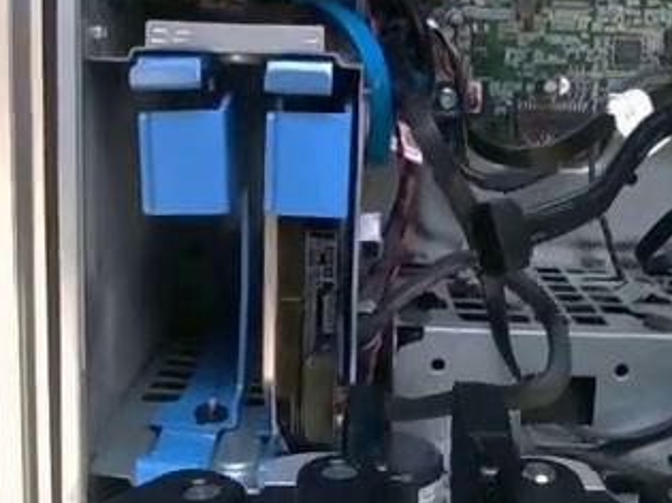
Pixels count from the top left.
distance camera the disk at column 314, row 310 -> Roughly 22.5 centimeters
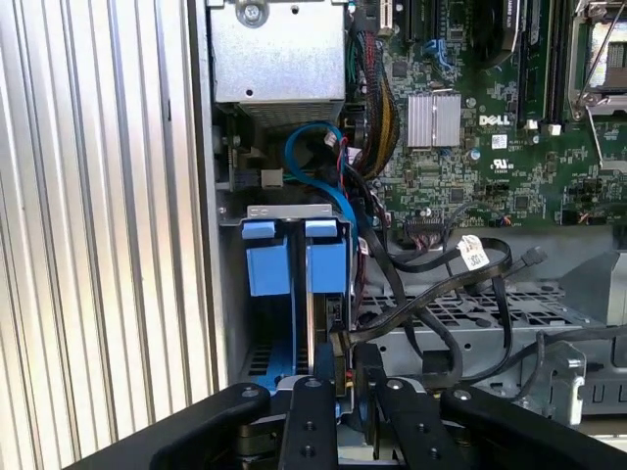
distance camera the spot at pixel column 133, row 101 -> Roughly 34.4 centimeters
